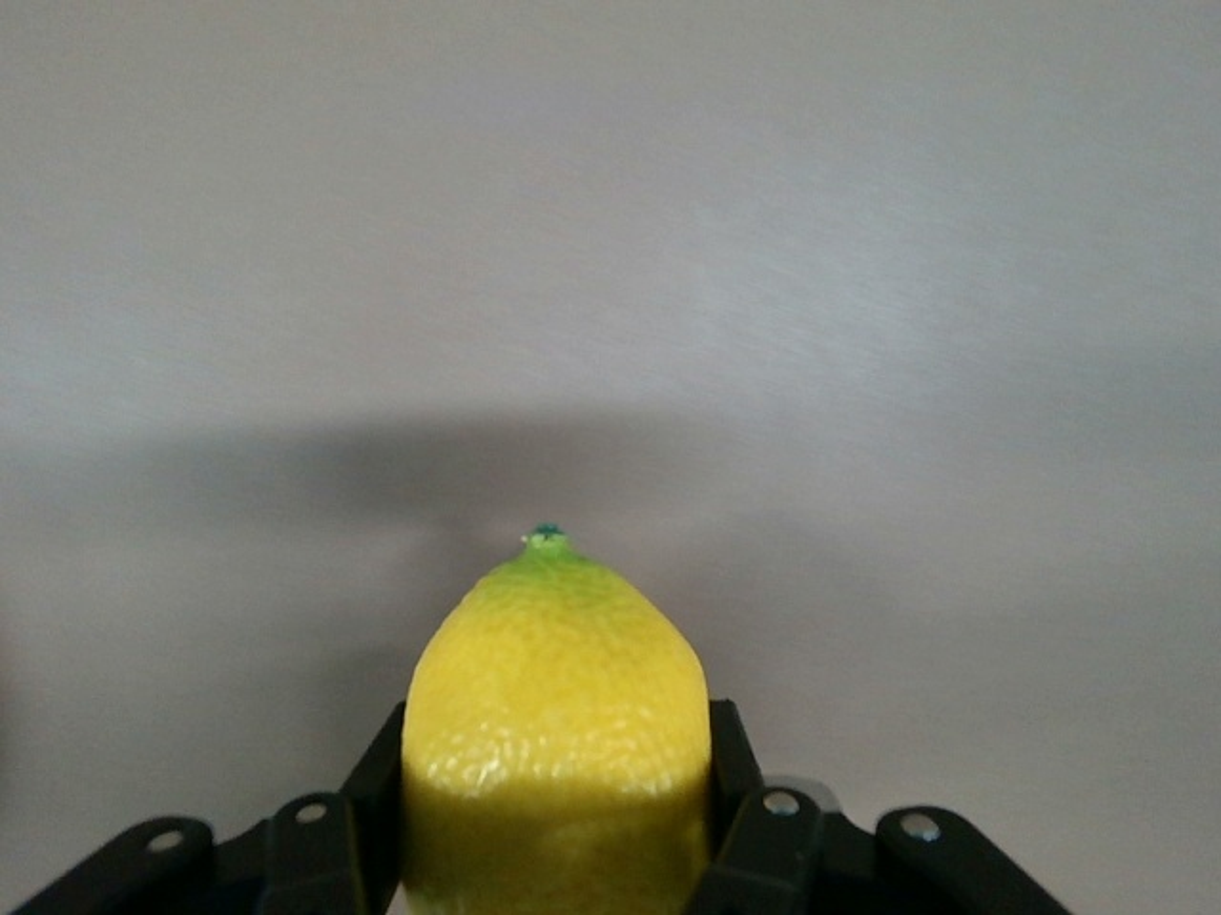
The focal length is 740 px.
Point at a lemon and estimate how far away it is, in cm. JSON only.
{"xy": [558, 744], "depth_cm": 11.1}
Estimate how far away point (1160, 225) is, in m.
0.20
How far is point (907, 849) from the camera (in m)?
0.10
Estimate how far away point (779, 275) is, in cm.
20.5
